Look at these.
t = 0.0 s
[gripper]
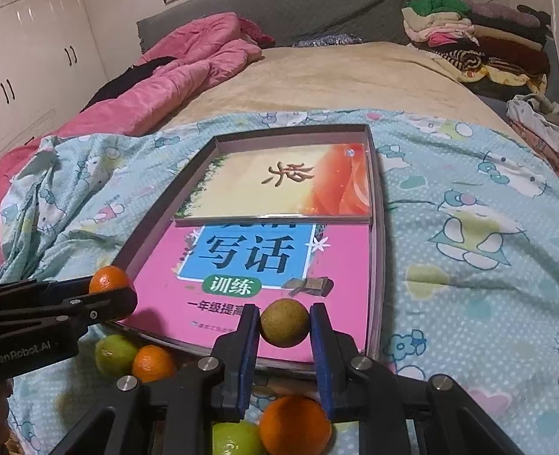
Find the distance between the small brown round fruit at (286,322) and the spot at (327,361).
I'd say 0.032 m.
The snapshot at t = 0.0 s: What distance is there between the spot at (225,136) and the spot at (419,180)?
Around 0.270 m, point to point.
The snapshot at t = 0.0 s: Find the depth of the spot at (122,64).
1.959 m from the camera.
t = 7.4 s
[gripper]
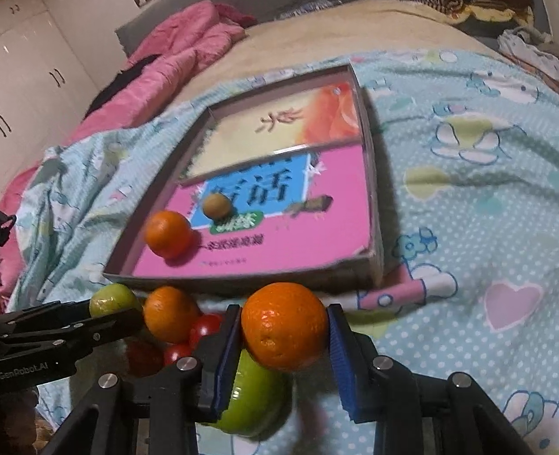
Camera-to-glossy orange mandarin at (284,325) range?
Its depth is about 0.096 m.
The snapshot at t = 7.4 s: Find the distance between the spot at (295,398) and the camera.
0.124 m.
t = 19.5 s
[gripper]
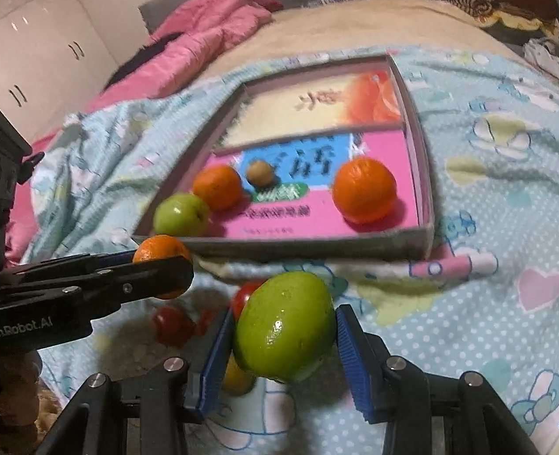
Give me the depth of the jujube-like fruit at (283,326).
It's about 0.096 m away.
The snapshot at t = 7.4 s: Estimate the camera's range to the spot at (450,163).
Estimated at 0.162 m.
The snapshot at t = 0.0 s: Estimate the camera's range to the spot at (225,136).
Somewhere near 0.377 m.
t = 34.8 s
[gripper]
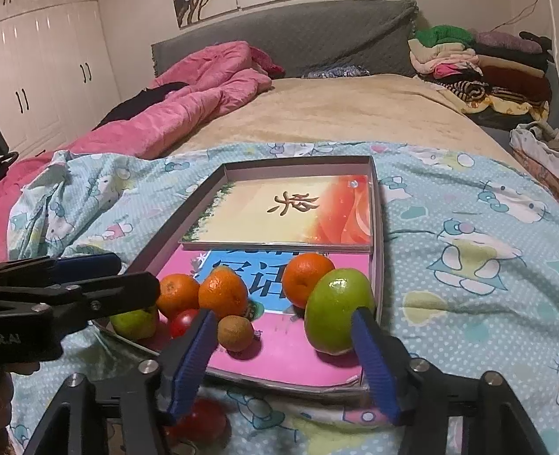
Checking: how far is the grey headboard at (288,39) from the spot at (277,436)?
The distance is about 2.104 m.
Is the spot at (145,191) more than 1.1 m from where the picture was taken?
No.
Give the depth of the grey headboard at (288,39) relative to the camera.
Its depth is about 1.610 m.
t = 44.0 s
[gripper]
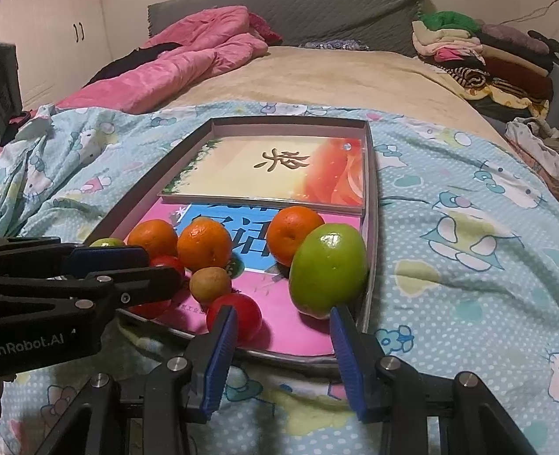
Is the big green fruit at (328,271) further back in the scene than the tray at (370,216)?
No.
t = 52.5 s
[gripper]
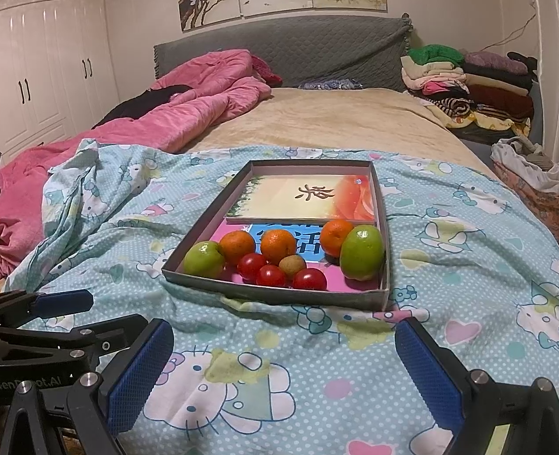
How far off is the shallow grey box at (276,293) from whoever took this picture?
Looks like 0.228 m.
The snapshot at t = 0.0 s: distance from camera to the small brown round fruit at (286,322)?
0.105 m or so.
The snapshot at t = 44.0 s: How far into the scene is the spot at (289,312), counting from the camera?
Depth: 0.160 m.
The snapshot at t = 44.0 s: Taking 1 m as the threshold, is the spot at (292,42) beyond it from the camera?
Yes.
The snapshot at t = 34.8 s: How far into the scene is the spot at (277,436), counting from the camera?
Somewhere near 0.129 m.
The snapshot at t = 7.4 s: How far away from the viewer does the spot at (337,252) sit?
About 0.158 m.
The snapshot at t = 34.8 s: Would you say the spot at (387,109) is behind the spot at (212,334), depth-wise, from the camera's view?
Yes.
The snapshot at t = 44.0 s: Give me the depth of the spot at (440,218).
I'd say 0.195 m.
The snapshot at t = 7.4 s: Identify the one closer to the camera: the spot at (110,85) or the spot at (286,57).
It's the spot at (286,57).
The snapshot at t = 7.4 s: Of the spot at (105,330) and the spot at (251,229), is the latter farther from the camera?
Yes.
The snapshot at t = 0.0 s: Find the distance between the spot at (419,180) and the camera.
Its depth is about 0.253 m.
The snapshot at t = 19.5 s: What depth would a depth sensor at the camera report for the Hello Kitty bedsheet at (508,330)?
The depth is 0.096 m.
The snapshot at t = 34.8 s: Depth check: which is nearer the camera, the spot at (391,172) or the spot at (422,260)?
The spot at (422,260) sits closer.
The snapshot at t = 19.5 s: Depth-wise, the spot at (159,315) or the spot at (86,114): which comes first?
Going with the spot at (159,315).
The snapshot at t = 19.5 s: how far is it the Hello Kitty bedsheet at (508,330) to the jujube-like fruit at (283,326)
roughly 0.120 m
